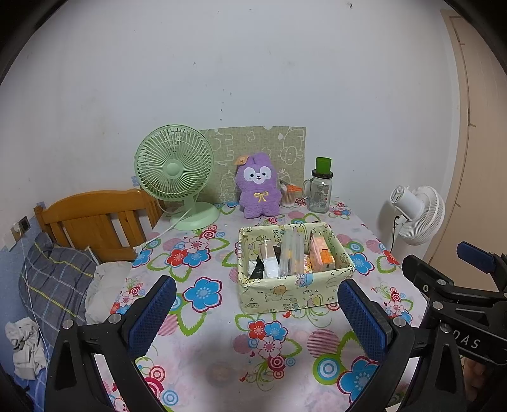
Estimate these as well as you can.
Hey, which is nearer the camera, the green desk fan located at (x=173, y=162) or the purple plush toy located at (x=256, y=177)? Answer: green desk fan
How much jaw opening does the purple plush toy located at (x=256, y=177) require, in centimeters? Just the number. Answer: 12.0
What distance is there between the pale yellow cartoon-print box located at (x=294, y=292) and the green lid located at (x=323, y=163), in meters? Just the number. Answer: 0.440
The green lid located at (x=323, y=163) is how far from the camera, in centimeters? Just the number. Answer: 57.8
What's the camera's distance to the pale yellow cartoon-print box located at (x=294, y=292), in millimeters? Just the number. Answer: 294
